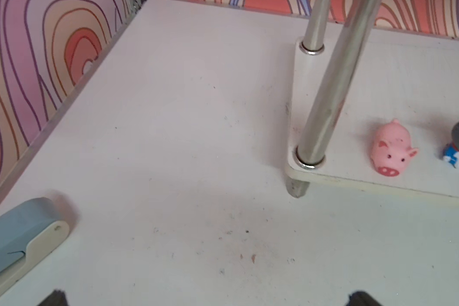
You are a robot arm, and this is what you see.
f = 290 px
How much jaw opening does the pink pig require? Maybe 42 millimetres.
